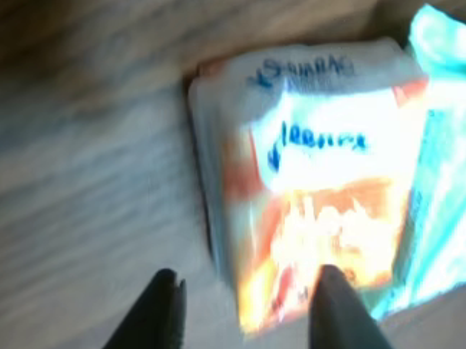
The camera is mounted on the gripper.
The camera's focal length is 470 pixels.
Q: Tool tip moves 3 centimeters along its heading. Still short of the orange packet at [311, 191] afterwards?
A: No.
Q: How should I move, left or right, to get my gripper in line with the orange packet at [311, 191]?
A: Right.
